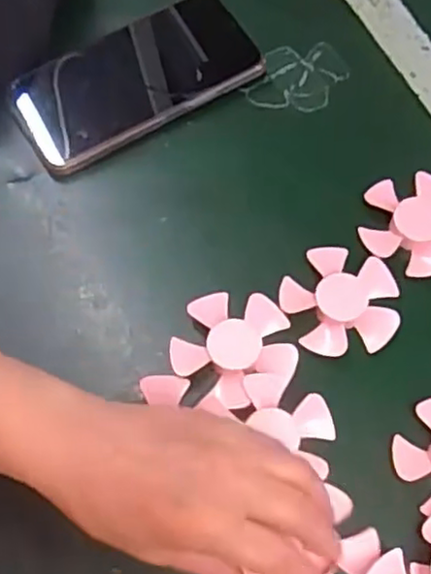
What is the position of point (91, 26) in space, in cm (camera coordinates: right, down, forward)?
(-8.2, -17.2, 48.9)

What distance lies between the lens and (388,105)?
47.2 cm

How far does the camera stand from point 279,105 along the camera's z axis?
0.480 metres

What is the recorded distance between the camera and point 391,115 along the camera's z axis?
46.6cm

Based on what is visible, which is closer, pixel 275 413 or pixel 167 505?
pixel 167 505

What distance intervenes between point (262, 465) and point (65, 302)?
180mm

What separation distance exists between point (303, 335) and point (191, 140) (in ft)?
0.528

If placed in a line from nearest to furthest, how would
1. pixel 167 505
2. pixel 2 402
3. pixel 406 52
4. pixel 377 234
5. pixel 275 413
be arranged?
pixel 167 505
pixel 2 402
pixel 275 413
pixel 377 234
pixel 406 52

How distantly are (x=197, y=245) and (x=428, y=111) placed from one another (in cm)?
19.2

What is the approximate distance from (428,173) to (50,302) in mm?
255

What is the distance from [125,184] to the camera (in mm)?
451

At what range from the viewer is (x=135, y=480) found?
11.05 inches

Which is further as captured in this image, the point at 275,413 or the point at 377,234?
the point at 377,234

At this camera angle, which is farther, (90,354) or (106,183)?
(106,183)

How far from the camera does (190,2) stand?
497 mm

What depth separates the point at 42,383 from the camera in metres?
0.316

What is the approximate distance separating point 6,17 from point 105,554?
33.4cm

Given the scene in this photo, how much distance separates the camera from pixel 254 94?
0.484 m

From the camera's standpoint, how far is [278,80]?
48.9 cm

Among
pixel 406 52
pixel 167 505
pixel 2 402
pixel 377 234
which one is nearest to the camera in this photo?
pixel 167 505

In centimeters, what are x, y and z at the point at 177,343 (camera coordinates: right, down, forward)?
(-2.2, 3.6, 39.3)

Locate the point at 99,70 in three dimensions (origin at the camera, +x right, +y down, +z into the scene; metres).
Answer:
(-0.078, -0.145, 0.491)

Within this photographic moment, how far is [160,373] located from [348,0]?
0.322 m
